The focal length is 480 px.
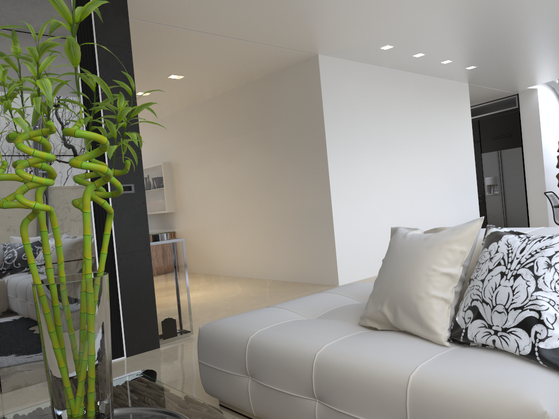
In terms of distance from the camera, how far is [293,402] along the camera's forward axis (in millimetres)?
2109

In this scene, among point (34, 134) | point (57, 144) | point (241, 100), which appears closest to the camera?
point (34, 134)

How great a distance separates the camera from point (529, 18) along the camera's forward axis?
5.40 metres

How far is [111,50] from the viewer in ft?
12.6

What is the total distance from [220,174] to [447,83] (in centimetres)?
406

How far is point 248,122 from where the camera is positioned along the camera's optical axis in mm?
7160

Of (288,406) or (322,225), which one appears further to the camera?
(322,225)

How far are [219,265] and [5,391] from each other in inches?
192

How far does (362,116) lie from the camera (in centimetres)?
654

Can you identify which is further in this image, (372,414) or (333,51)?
(333,51)

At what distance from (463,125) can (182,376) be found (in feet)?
22.6

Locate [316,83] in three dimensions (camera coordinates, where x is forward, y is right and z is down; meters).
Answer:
(6.09, 0.46, -1.59)

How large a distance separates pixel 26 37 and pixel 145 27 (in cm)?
143

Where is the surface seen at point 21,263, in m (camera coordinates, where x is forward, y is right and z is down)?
(3.34, -1.78, 0.37)

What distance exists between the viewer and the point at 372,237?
6554 mm

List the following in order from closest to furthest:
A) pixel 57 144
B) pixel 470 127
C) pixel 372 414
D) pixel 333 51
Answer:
pixel 372 414 → pixel 57 144 → pixel 333 51 → pixel 470 127

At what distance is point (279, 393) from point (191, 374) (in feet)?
4.21

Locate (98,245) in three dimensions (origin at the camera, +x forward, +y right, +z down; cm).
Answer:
(370, -138, 28)

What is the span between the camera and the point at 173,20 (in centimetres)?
455

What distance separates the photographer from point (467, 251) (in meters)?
2.03

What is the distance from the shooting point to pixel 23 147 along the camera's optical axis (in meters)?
1.11

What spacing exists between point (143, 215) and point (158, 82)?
10.8 ft

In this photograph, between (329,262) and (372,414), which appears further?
(329,262)
